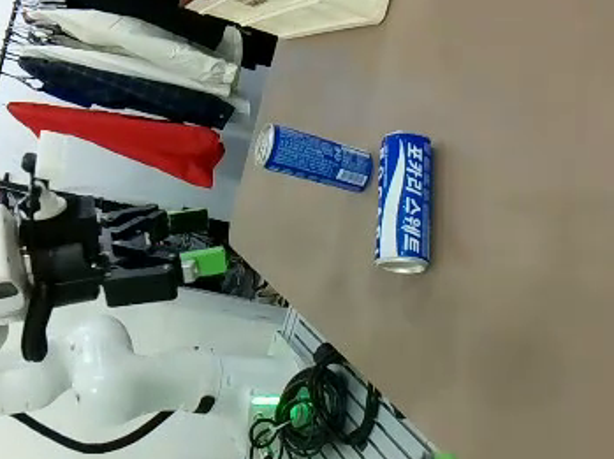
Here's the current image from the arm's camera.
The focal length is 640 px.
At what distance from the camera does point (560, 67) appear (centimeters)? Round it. About 49 centimeters from the camera.
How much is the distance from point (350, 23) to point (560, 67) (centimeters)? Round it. The distance is about 43 centimeters.
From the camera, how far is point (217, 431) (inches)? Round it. About 91 inches from the camera.
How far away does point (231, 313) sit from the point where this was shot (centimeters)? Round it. Somewhere near 226 centimeters.
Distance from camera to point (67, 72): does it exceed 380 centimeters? No.
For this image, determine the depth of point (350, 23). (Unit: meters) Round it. 0.87 meters, roughly.
